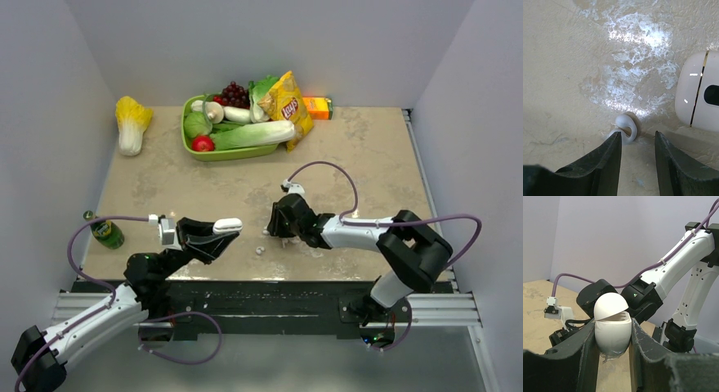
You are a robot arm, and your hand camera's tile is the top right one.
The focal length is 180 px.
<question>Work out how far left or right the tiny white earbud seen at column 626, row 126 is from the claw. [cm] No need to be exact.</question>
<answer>left 1 centimeter</answer>
